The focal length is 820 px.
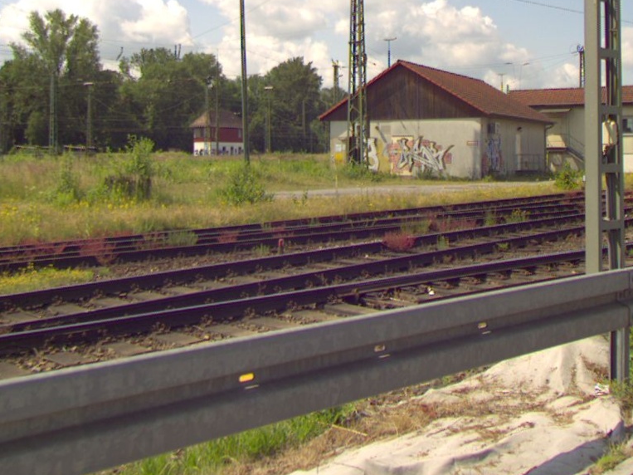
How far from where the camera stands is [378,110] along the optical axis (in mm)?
46957

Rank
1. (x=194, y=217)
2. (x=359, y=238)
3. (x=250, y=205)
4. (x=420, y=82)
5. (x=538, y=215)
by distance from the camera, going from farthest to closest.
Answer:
(x=420, y=82) → (x=538, y=215) → (x=250, y=205) → (x=194, y=217) → (x=359, y=238)

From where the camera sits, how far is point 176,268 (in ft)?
41.4

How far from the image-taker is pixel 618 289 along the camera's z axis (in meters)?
10.8

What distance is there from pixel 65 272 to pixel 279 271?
307 cm

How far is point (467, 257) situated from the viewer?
13.7 meters

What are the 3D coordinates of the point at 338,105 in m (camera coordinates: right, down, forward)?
(1.26, -7.44, 47.93)

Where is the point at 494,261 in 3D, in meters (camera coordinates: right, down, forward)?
(2.52, 0.31, 11.97)

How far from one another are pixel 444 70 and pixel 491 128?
23.6ft

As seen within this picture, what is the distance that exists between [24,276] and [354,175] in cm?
3311

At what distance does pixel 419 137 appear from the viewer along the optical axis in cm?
4598

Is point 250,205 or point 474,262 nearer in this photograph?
point 474,262

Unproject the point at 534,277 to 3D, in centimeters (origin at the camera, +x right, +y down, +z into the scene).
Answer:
(305, 52, 1183)

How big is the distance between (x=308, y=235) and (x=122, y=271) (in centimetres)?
486

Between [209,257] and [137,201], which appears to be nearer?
[209,257]

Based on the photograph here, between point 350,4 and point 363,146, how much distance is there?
7.40 m

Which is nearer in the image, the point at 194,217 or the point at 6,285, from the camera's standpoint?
the point at 6,285

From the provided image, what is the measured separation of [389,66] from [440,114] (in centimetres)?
392

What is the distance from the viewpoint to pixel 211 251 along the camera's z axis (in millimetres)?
14514

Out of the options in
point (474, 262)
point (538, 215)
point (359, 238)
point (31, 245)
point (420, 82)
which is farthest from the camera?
point (420, 82)

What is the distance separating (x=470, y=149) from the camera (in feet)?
147

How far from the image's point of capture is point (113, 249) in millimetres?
14052

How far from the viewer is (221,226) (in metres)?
17.9
